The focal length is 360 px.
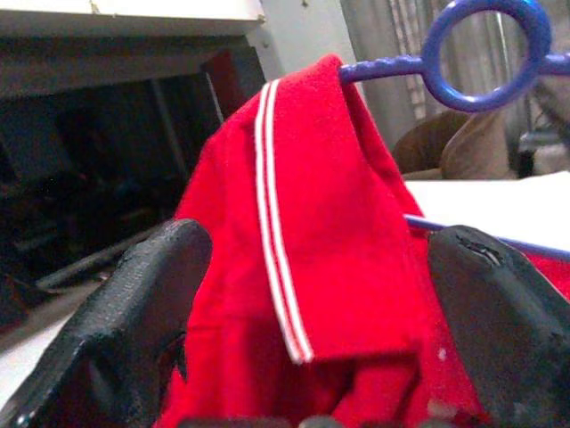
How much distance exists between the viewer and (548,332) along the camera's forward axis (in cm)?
6.1

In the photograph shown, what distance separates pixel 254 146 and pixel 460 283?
0.403 feet

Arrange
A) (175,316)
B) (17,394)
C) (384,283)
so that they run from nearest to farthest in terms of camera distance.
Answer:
(17,394)
(175,316)
(384,283)

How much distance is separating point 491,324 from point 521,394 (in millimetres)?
13

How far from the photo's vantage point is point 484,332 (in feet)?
0.250

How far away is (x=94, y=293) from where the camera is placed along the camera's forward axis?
0.216 ft

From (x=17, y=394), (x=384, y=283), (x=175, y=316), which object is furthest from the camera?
(x=384, y=283)

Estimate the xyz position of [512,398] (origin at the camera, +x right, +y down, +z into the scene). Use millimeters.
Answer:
(41, 34, 66)

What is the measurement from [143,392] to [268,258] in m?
0.096

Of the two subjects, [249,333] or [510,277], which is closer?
[510,277]

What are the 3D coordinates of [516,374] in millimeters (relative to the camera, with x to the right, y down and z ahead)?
(41, 29, 65)

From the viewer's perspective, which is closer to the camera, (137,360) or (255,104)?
(137,360)

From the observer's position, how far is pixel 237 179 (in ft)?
0.592

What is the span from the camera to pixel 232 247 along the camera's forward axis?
173 millimetres

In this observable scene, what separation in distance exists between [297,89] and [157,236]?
4.68 inches

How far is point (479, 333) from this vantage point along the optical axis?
0.078 metres

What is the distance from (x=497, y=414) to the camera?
70 mm

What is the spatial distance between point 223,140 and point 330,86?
66mm

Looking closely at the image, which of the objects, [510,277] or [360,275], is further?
[360,275]

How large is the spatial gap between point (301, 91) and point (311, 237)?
7.2 cm

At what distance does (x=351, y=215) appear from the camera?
15.5cm

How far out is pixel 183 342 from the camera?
0.271ft

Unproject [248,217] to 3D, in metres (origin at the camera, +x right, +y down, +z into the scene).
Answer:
(-0.018, 0.002, 0.171)
